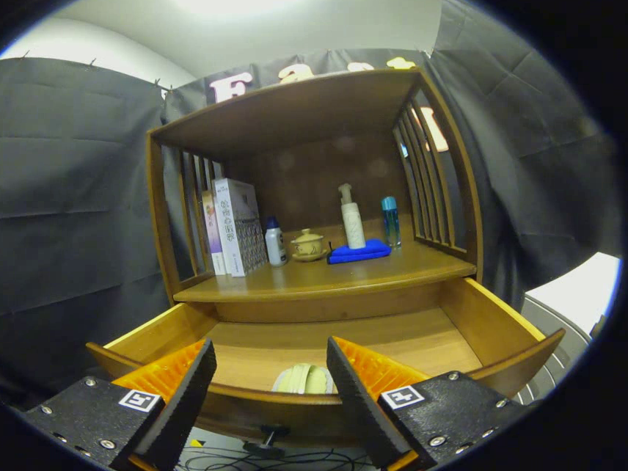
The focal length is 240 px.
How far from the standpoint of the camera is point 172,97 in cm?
112.6

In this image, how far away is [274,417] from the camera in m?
0.14

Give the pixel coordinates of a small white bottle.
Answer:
[275, 242]

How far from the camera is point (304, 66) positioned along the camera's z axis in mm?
1141

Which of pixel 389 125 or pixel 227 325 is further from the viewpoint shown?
pixel 389 125

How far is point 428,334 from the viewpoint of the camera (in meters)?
0.33

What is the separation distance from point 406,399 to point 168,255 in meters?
0.45

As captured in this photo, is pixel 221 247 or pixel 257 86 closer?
pixel 221 247

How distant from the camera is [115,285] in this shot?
0.68m

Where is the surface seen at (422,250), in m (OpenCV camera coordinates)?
(0.245, 0.036, 0.501)

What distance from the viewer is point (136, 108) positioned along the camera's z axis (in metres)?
0.89

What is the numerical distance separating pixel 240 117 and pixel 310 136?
0.24 meters

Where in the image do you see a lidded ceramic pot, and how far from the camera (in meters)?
(307, 246), 0.562 meters

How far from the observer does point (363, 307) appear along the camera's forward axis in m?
0.43

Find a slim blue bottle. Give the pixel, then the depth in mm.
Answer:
(390, 221), 566 mm

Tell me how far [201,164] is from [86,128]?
778 millimetres

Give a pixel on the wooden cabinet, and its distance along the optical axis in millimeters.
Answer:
(305,113), 446 millimeters

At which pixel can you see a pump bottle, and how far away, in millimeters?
[352, 219], 585 millimeters

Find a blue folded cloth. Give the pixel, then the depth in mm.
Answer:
(357, 252), 514 mm

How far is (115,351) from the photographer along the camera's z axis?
20.7 cm

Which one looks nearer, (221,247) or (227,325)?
(227,325)

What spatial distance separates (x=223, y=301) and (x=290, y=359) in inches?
6.23

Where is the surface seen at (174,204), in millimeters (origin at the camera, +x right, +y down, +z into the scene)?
(-658, -178, 1006)
